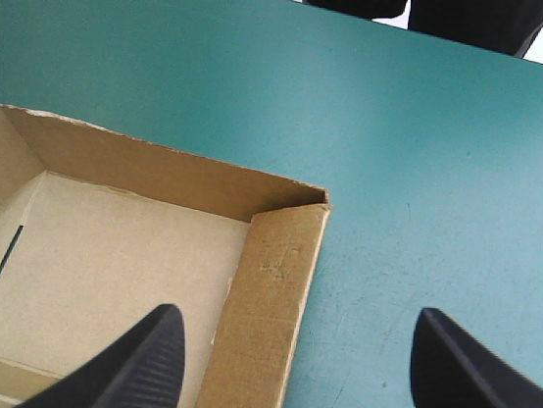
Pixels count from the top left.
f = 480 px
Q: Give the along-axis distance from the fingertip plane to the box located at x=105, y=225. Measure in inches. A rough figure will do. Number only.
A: 13
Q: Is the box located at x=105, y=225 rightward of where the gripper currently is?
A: Nope.
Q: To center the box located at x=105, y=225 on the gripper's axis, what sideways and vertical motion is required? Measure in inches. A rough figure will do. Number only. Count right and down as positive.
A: -7, 4
